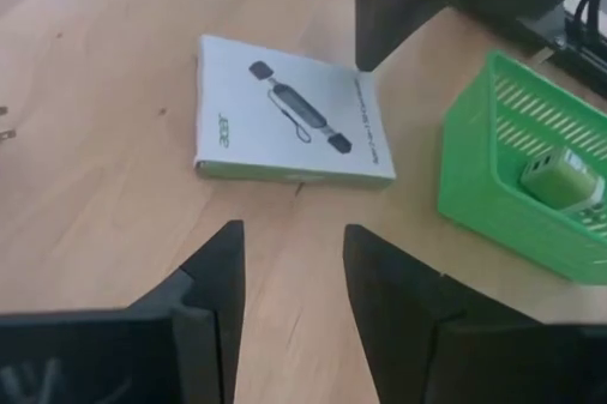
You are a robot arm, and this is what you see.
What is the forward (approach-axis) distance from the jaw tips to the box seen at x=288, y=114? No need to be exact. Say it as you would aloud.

thirteen centimetres

